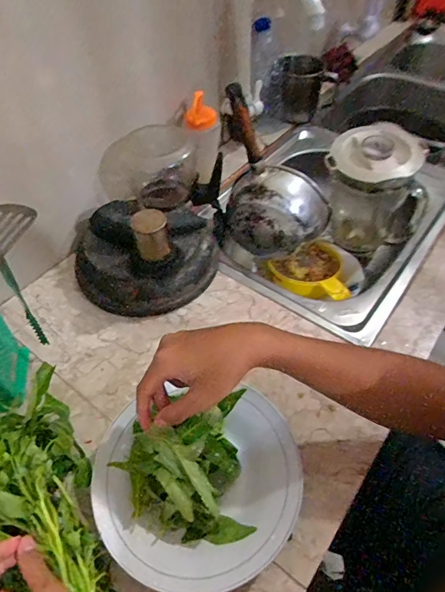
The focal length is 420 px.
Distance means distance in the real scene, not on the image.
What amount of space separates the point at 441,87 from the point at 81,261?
110.2cm

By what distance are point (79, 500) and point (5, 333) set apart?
0.229m

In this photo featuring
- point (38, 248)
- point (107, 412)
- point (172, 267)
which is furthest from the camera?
point (38, 248)

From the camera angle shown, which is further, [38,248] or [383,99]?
[383,99]

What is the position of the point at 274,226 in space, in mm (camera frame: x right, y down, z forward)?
(84, -113, 673)

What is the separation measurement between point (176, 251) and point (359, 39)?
3.281ft

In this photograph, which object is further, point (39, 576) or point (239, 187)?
point (239, 187)

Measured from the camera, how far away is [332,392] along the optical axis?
0.416 metres

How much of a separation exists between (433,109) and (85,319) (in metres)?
1.176

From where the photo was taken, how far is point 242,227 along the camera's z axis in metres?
0.708

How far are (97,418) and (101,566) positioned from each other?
16.5cm

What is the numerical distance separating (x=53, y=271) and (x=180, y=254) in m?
0.237

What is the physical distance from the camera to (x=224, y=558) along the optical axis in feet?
1.359

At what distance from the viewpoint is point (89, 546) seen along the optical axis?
41.8 cm

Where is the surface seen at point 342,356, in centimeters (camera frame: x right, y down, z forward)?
(11.7, 5.9, 41.0)

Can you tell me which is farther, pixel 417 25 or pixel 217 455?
pixel 417 25

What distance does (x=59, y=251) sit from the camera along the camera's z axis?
0.710 meters

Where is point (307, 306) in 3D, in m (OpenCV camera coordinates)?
(0.130, 0.016, 0.641)

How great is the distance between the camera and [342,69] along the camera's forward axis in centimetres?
112.2

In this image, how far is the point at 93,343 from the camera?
60.6 centimetres

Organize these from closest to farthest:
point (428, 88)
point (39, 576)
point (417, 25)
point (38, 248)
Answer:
point (39, 576) → point (38, 248) → point (428, 88) → point (417, 25)

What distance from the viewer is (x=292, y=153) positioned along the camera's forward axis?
90.8 cm

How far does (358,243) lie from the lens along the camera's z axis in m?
0.834
